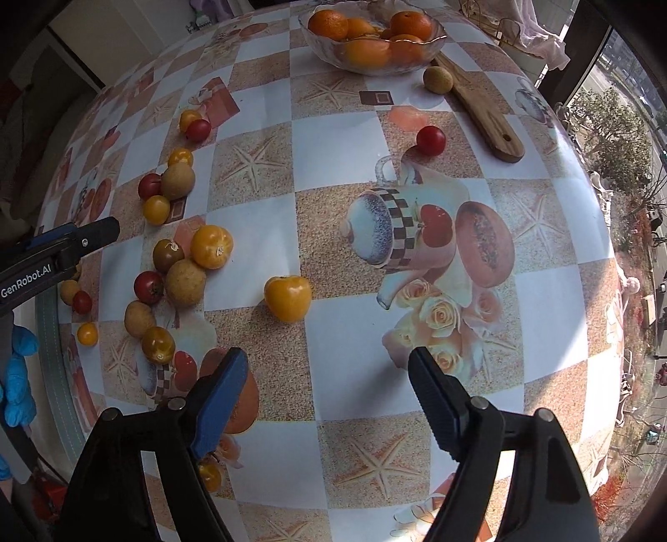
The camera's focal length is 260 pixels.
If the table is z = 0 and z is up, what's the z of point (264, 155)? 0.0 cm
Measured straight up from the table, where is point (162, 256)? 1.8 cm
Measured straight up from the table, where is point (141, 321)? 1.7 cm
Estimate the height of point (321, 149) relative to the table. 0.0 cm
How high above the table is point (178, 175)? 1.9 cm
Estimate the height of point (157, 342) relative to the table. 1.7 cm
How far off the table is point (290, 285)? 2.0 cm
